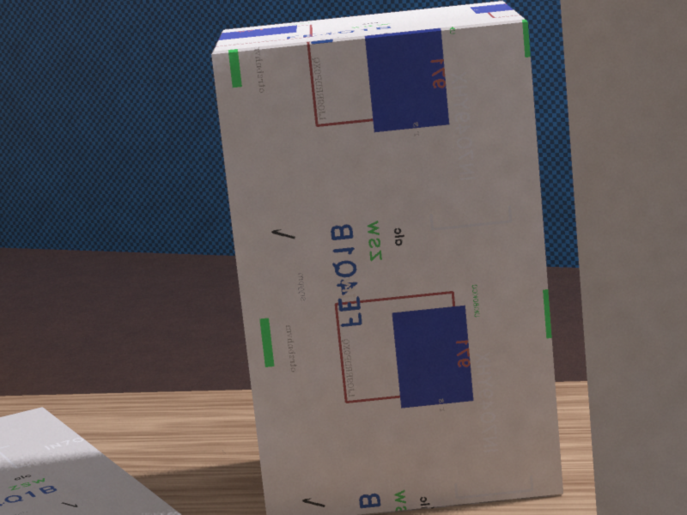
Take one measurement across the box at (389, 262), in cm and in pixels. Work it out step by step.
Physical size ~ 9.9 cm
Opposite edges: (238, 278), (544, 246)
Apparent size = sqrt((544 - 238)**2 + (278 - 246)**2) = 308 px
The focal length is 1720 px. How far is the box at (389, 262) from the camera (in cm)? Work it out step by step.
Distance = focal length * physical size / apparent size = 1720 * 9.9 / 308 = 55.3 cm
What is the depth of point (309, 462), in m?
0.57
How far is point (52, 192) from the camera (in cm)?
447.8
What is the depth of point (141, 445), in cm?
66.8
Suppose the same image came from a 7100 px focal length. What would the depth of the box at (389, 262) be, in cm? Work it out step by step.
Distance = focal length * physical size / apparent size = 7100 * 9.9 / 308 = 228.2 cm
